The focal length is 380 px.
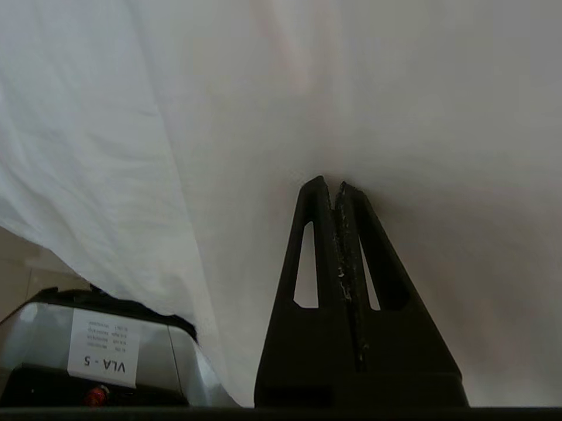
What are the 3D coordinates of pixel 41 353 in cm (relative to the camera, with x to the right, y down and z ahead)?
(-36.2, 21.7, 58.8)

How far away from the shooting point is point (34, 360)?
0.591m

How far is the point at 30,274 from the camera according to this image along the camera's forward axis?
0.895 meters

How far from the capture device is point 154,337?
55.2cm

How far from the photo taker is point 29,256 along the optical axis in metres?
0.888

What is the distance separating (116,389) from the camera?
1.862 ft

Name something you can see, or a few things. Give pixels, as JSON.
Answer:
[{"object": "duvet", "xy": [458, 117]}]

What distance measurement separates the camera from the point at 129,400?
1.819 feet

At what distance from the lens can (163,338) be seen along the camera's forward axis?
0.550 m

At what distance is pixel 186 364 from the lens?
545 millimetres

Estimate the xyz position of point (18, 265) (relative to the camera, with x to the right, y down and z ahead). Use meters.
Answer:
(-0.602, 0.127, 0.897)
